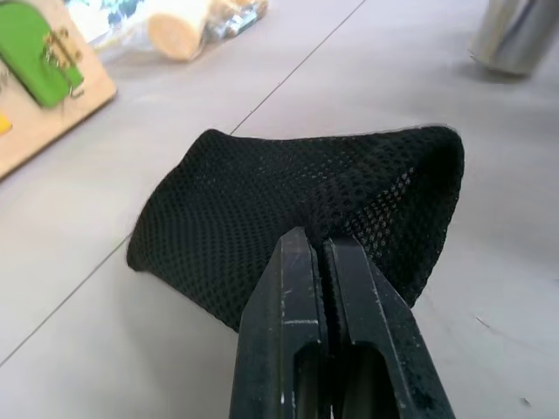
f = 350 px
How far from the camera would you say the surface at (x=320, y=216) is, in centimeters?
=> 8.9
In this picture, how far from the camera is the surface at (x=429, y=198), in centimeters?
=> 11.6
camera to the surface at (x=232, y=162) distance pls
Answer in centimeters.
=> 18.1
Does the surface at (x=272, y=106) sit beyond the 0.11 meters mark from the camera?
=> yep
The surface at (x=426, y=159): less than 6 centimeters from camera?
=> nope
